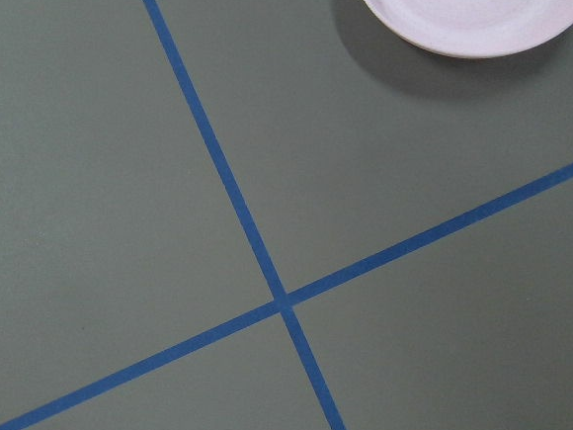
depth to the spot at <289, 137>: 372 millimetres.
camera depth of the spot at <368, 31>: 381 millimetres.
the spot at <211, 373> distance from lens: 349 millimetres.
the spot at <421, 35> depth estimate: 362 millimetres.
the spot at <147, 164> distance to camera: 377 millimetres.
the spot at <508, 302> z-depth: 343 millimetres.
